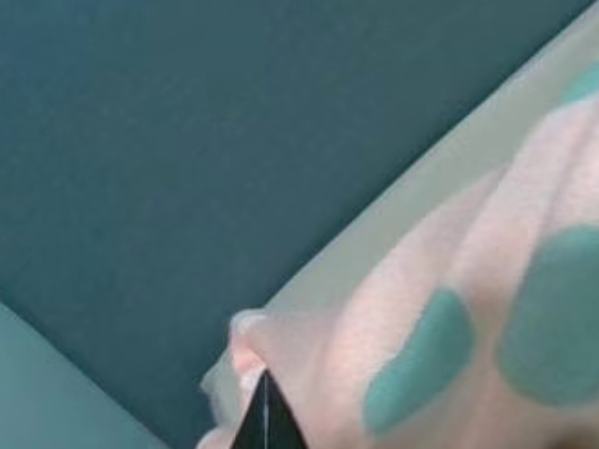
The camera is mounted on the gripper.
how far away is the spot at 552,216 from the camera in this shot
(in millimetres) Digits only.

66

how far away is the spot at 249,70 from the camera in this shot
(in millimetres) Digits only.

660

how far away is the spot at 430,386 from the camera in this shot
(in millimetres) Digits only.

69

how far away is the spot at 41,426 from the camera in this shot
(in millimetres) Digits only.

803

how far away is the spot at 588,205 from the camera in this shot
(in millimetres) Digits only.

64

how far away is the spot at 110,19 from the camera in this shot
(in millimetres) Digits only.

588

